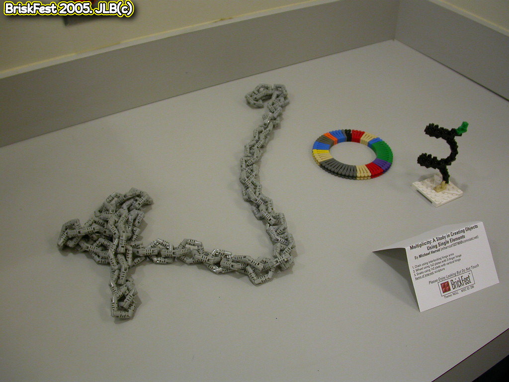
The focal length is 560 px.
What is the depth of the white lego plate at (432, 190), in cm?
74.9
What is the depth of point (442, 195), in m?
0.745
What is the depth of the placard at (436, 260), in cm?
62.7
